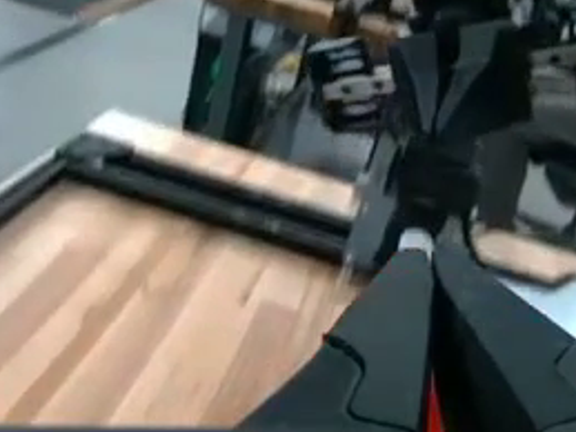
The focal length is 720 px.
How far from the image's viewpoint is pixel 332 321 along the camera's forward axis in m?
0.659

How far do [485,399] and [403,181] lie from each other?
2.011 ft

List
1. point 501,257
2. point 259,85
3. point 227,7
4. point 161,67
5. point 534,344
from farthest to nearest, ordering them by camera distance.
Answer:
1. point 161,67
2. point 259,85
3. point 227,7
4. point 501,257
5. point 534,344

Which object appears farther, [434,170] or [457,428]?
[434,170]

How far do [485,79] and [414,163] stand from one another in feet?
0.837

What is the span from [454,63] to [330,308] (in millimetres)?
316

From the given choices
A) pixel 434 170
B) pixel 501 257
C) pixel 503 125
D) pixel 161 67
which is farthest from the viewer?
pixel 161 67

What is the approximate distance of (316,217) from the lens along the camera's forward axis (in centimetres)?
77.9

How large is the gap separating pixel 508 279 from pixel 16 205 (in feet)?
1.604

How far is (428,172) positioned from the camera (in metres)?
0.664

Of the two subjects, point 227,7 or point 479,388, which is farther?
point 227,7

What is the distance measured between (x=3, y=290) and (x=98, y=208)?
14.9 cm

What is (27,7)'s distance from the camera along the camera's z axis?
11.891 feet

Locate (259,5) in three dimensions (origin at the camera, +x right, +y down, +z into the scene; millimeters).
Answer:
(-64, -489, 1663)

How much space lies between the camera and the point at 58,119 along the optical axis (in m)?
2.728

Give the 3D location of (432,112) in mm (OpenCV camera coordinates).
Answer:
(89, -64, 434)

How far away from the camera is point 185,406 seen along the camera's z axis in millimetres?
545

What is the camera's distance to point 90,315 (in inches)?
23.81

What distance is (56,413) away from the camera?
519 millimetres

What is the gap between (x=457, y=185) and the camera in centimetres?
66.4

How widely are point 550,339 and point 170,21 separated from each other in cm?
396.7

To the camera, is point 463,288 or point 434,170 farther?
point 434,170

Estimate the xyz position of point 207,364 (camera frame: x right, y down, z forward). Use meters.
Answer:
(-0.060, 0.115, 0.586)
